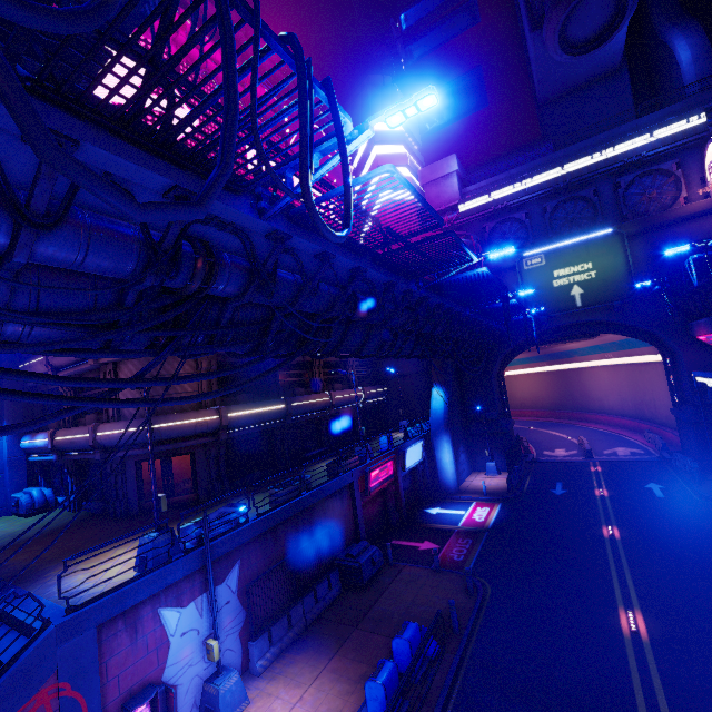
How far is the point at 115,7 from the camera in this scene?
6.70 feet

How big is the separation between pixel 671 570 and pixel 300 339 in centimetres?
1793

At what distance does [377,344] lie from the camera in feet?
47.0

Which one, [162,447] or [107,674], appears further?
[162,447]

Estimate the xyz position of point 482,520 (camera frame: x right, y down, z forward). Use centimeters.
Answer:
(789, 1026, 2225)

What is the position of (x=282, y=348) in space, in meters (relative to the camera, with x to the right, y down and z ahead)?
(-1.82, -0.18, 8.75)

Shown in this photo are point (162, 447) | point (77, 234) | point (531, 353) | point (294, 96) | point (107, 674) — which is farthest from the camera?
point (531, 353)

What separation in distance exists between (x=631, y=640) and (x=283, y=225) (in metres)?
16.2

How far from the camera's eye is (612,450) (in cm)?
3419

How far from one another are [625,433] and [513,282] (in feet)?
77.8

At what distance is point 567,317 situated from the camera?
29297 mm

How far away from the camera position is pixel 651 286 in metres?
26.6

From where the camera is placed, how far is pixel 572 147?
105 feet

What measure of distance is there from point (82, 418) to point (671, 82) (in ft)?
181

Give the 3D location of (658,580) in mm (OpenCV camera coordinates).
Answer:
(12064, 8953, 14219)

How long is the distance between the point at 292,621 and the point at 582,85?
5158cm

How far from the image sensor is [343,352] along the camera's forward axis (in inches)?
507

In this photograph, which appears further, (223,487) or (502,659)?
(223,487)

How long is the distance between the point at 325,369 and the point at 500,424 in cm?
1623

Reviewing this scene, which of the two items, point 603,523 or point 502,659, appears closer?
point 502,659

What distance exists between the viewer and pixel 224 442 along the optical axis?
1956 cm

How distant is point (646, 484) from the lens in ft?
79.9

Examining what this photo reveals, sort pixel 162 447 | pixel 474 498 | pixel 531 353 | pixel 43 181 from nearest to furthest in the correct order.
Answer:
pixel 43 181 < pixel 162 447 < pixel 474 498 < pixel 531 353
